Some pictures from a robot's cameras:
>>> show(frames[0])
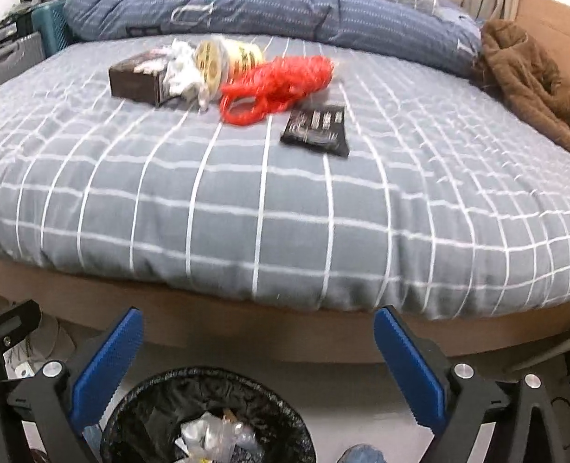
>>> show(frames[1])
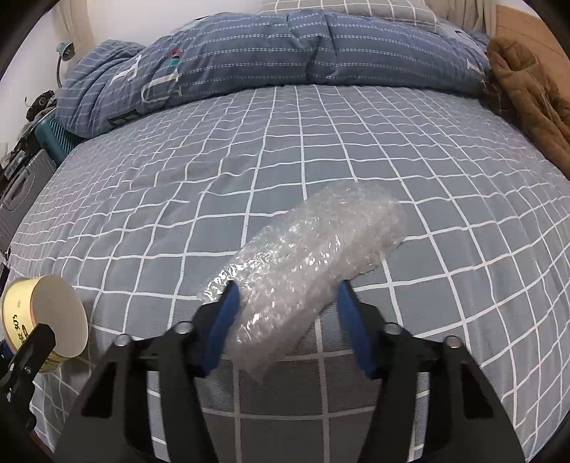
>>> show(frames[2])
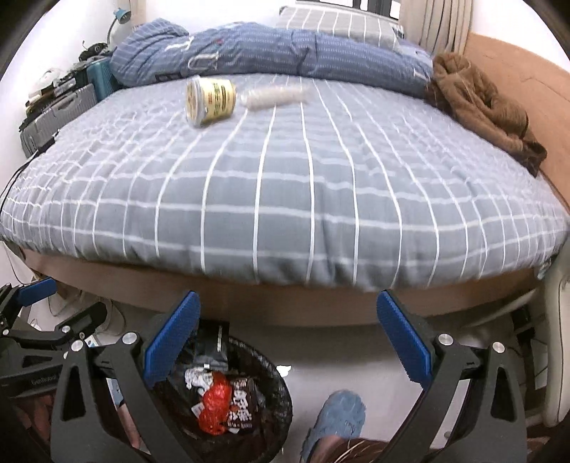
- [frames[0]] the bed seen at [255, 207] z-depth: 20cm.
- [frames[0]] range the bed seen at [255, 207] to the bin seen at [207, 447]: 51cm.
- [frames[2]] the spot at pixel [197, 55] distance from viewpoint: 65cm.
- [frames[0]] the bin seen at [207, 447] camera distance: 43cm.
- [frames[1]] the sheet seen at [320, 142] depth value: 26cm.
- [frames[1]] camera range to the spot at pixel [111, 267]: 16cm.
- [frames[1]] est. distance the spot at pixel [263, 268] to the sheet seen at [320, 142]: 20cm.
